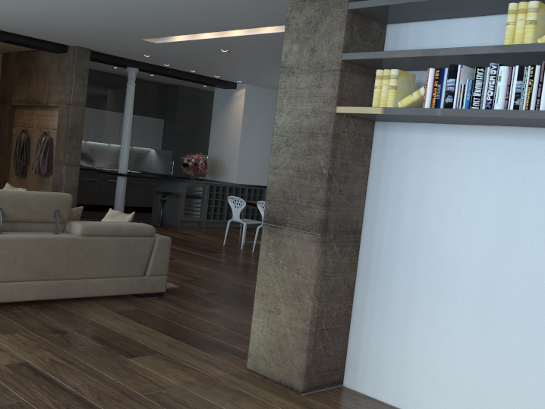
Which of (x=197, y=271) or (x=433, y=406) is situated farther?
(x=197, y=271)

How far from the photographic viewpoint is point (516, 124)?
140 inches

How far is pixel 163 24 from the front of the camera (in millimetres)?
8471

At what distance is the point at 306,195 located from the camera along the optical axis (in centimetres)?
419

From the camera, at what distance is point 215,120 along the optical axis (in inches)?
571

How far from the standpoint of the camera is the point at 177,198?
13148 millimetres

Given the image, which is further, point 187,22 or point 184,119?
point 184,119

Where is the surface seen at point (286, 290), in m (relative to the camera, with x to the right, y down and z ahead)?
(0.09, 0.54, 4.28)

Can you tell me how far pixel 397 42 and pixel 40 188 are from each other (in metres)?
9.26

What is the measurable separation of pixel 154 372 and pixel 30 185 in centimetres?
898

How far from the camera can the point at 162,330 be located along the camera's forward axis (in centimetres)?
530

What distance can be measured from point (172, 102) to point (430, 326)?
1243cm

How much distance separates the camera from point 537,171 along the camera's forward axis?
360 cm

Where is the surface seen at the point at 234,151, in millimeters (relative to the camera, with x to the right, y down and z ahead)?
(-785, -1100, 14029)

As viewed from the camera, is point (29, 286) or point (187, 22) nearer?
point (29, 286)

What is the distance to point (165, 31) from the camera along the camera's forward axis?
29.3 feet

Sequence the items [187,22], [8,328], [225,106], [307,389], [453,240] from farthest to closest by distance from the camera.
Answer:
[225,106] → [187,22] → [8,328] → [307,389] → [453,240]

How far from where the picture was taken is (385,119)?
416 centimetres

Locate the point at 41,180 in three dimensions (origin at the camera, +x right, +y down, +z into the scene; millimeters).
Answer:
(-4162, -431, 12027)

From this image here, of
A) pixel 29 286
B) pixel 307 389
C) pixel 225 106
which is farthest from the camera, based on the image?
pixel 225 106

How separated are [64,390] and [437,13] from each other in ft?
9.90

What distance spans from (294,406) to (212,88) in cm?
1224

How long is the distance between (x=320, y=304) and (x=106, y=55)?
8.92 meters
